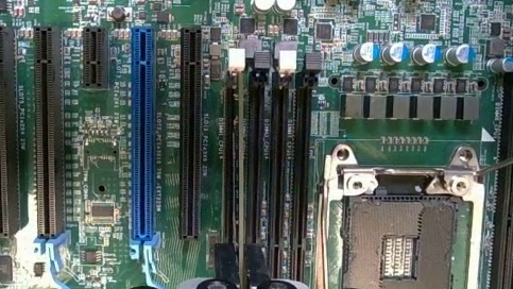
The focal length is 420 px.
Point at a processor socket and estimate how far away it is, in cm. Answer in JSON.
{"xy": [402, 243], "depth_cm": 18.7}
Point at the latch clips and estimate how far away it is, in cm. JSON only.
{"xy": [237, 58], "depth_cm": 16.9}
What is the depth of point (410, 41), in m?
0.18
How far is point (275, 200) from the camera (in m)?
0.18
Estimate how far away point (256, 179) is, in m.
0.18
